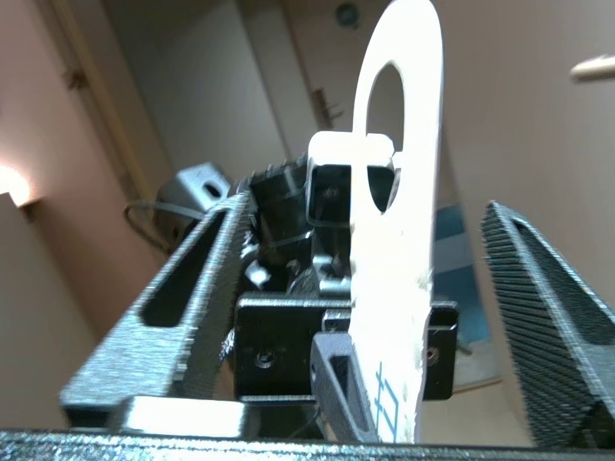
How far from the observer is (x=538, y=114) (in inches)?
21.80

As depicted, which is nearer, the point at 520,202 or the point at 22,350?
the point at 520,202

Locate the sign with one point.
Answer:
(396, 256)

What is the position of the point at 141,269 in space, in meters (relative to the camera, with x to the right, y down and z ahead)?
(-0.514, 0.121, 1.305)

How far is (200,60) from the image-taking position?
128.86 inches

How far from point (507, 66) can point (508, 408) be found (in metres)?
1.10

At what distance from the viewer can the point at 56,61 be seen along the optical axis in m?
1.13

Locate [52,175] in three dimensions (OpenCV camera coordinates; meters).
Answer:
(-0.744, -0.160, 1.238)

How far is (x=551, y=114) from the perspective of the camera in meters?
0.52

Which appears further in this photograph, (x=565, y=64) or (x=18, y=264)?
(x=18, y=264)

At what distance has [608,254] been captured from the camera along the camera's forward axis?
1.585 ft

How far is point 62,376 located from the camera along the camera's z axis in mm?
1265

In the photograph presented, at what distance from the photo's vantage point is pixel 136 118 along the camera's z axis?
1.30 metres

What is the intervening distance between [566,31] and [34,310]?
55.92 inches

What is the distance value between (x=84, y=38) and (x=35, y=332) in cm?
84.2

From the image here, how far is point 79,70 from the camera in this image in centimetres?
116.6

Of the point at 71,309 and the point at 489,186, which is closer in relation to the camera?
the point at 489,186

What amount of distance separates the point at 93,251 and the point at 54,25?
0.64m
